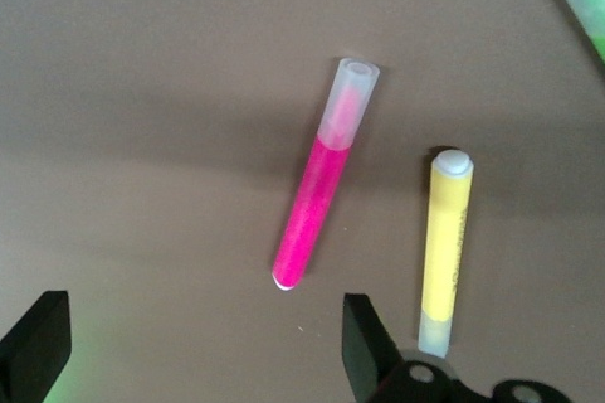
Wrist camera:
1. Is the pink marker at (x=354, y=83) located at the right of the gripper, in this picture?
Yep
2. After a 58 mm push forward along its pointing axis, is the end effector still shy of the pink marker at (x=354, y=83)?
Nope
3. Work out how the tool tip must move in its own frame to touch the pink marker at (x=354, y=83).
56 mm right, 82 mm up and 32 mm forward
